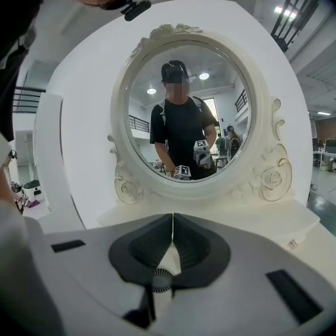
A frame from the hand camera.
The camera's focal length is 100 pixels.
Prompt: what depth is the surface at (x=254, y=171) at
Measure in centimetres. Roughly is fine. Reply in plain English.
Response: The z-distance from the camera to the surface at (x=254, y=171) is 22 cm.

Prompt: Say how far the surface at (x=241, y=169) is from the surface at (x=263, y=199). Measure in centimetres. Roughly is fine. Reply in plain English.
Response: A straight line from the surface at (x=241, y=169) to the surface at (x=263, y=199) would be 13 cm long.

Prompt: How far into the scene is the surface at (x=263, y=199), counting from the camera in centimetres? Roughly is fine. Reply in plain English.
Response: The surface at (x=263, y=199) is at a depth of 22 cm.

